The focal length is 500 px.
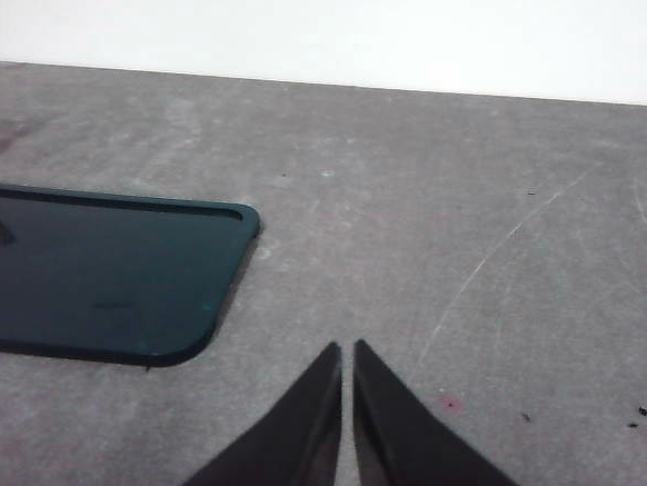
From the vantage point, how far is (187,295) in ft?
1.03

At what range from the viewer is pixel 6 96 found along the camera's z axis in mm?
617

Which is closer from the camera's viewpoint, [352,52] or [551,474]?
[551,474]

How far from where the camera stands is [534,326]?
301 mm

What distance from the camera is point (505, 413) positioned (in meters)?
0.25

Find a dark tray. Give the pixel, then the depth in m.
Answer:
[102, 273], 0.331 m

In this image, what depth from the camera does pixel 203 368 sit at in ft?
0.89

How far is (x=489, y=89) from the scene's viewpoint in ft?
2.22

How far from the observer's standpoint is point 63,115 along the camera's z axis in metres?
0.57

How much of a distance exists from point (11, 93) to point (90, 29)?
0.15 m

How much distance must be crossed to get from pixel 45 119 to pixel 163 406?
43.7 centimetres

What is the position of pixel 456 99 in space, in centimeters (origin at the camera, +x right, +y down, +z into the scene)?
(17.9, -19.4, 66.8)

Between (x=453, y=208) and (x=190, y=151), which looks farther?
(x=190, y=151)

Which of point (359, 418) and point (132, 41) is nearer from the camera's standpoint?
point (359, 418)

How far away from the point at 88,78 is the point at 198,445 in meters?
0.61

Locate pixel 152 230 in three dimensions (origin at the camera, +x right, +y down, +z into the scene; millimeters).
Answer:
(-125, -9, 375)

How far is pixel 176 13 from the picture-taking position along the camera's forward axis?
67.3cm

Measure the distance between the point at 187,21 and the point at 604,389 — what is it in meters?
0.65
